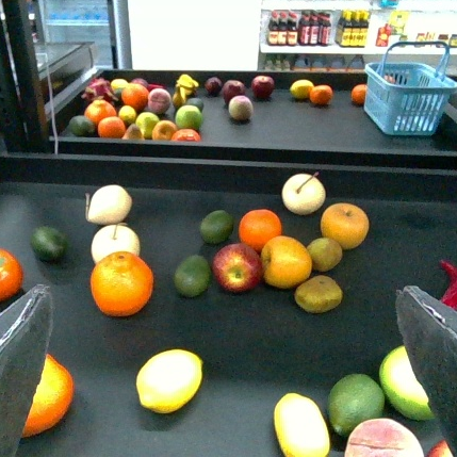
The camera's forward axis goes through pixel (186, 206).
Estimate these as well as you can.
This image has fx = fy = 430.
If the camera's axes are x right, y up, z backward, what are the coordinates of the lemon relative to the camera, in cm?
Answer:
(-2.2, -20.2, -49.7)
